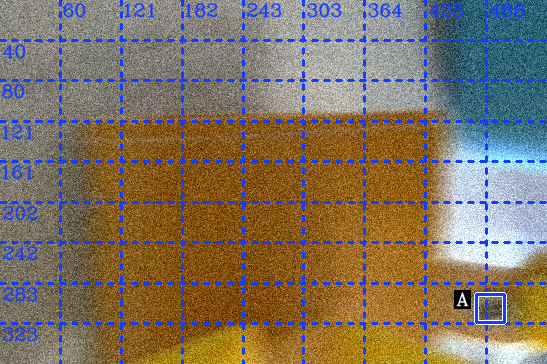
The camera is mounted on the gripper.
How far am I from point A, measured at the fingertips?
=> About 2.5 inches.
